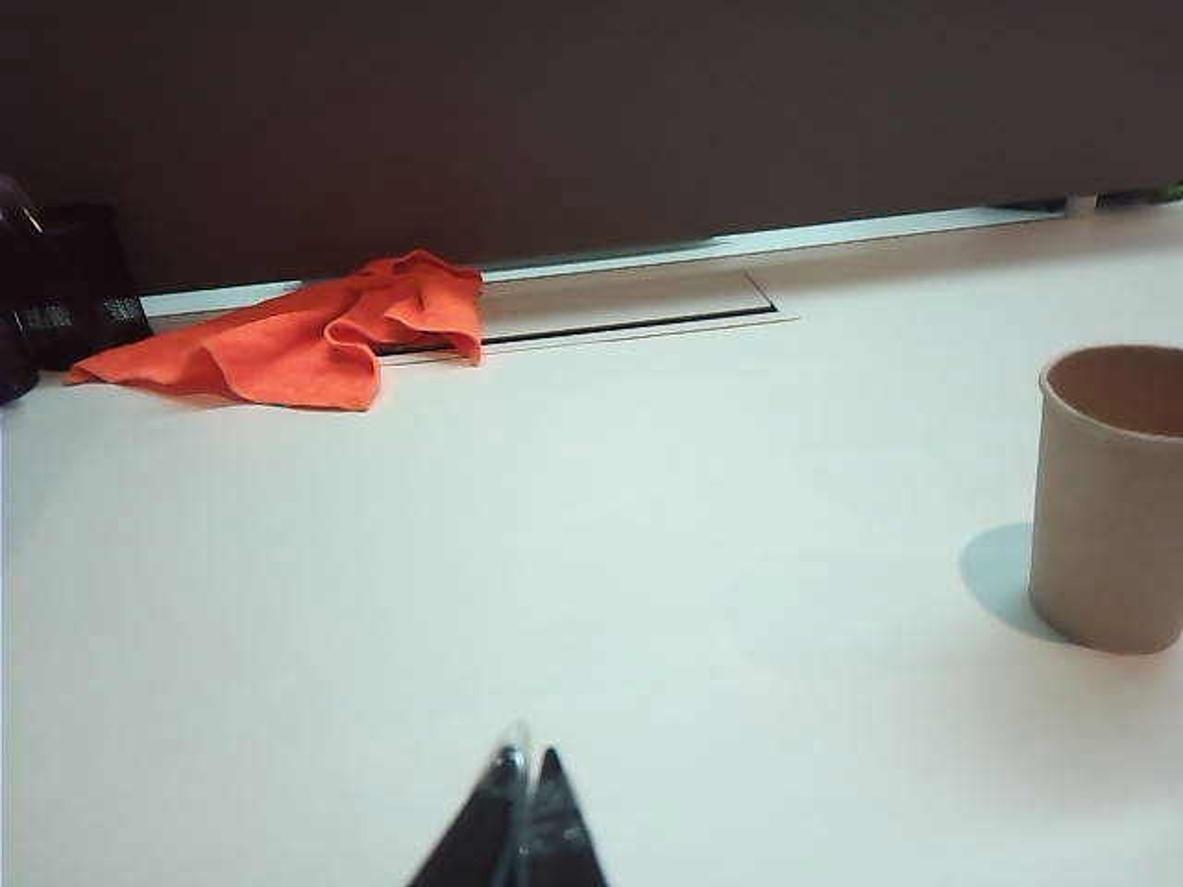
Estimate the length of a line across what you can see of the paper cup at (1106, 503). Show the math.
Physical size ~ 11.1 cm
Edges: (1106, 346), (1106, 651)
Size in pixels = 651 - 346 = 305 px
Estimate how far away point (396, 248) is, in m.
0.67
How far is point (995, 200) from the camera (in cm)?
71.5
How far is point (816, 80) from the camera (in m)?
0.65
